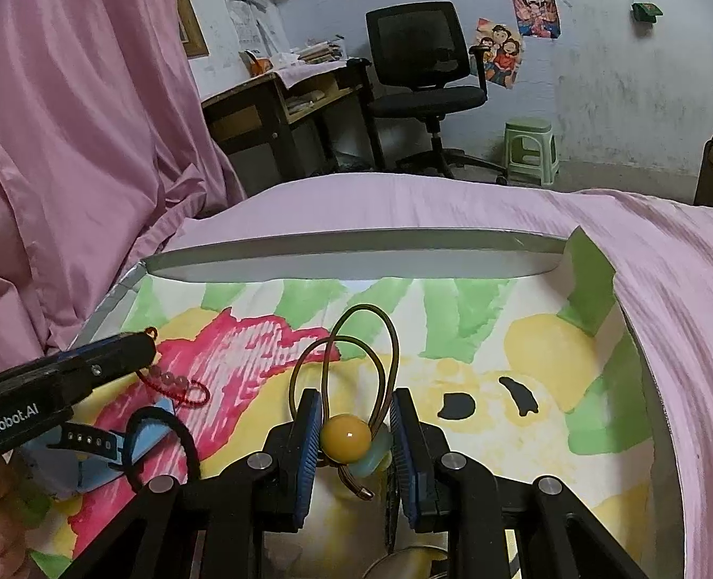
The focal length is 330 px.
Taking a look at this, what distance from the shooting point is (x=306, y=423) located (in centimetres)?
9.2

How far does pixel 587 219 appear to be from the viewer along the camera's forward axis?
0.857 feet

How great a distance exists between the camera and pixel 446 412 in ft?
0.447

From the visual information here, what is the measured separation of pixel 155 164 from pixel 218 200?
0.696 feet

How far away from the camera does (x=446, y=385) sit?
14.7cm

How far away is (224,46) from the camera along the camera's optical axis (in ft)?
3.207

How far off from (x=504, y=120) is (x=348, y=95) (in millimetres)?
884

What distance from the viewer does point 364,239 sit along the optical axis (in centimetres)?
21.1

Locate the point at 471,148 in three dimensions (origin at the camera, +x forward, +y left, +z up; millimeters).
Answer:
(1675, -656, 813)

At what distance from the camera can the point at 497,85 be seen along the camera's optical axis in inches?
54.92

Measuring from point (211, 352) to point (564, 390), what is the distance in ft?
0.653

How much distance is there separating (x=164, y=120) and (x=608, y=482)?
927mm

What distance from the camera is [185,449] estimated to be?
0.378 ft

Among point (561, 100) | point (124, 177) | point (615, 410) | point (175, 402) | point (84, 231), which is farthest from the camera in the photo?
point (561, 100)

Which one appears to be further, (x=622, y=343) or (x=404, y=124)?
(x=404, y=124)

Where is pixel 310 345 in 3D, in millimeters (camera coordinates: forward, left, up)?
(180, 26, -31)

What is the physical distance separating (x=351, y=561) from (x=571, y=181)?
184.2cm

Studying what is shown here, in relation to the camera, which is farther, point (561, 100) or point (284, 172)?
point (561, 100)

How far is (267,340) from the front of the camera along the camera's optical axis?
18.8cm

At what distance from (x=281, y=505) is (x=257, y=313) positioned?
159 mm

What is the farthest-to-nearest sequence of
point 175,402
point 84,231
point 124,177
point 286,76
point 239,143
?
point 239,143, point 286,76, point 124,177, point 84,231, point 175,402

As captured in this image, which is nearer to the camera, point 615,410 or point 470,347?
point 615,410

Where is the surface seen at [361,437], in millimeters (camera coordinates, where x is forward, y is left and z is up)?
(103, -2, -49)
